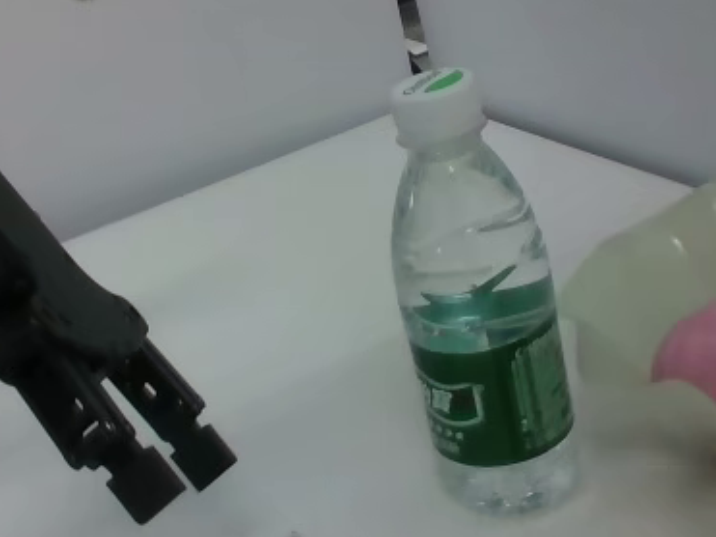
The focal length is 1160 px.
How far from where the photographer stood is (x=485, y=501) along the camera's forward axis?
0.480 m

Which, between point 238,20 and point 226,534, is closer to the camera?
point 226,534

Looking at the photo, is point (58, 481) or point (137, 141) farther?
point (137, 141)

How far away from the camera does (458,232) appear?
0.431 meters

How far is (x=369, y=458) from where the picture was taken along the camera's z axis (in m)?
0.543

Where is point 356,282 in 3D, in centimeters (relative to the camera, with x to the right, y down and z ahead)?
(-0.1, 0.9, 72.0)

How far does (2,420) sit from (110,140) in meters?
0.328

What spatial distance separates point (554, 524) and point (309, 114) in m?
0.585

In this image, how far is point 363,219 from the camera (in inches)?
31.98

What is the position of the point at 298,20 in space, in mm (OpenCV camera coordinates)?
(-49, -201, 961)

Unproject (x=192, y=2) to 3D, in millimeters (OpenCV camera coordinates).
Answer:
(-130, -207, 921)

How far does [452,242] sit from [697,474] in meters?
0.148

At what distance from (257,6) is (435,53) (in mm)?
158

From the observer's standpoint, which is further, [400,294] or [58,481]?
[58,481]

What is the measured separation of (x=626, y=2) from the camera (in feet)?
2.393

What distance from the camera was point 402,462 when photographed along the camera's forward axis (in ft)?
1.753

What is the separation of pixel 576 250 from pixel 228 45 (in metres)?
0.381

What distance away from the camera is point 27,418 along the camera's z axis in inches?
25.93

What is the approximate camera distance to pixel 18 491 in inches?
23.21

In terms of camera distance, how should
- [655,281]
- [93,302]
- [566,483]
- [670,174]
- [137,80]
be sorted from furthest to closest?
[137,80] → [670,174] → [655,281] → [566,483] → [93,302]

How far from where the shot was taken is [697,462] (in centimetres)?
48.8

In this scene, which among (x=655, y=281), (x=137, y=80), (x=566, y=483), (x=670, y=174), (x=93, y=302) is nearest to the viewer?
(x=93, y=302)

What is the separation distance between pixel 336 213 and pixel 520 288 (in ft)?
1.324
